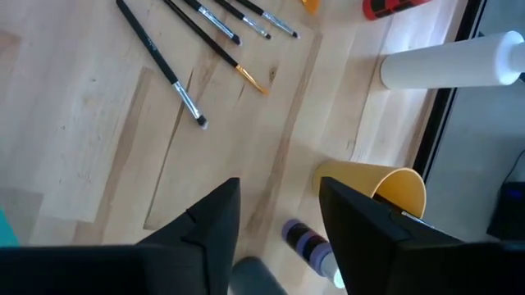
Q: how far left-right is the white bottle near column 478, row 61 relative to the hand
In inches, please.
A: 7.8 to the right
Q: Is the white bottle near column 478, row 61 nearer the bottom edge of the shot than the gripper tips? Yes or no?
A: No.
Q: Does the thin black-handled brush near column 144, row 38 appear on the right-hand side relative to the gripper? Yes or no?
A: No.
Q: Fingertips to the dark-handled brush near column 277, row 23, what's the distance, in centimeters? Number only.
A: 23.8
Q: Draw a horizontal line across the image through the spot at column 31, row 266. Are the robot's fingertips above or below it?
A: Above.
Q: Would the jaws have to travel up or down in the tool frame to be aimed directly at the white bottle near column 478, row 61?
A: up
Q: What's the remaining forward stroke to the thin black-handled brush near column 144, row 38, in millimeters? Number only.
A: 164
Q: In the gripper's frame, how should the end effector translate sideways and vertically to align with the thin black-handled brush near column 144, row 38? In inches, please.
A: 4.6 to the left / 2.5 up
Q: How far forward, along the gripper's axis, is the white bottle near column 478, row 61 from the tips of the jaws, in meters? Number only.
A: 0.171
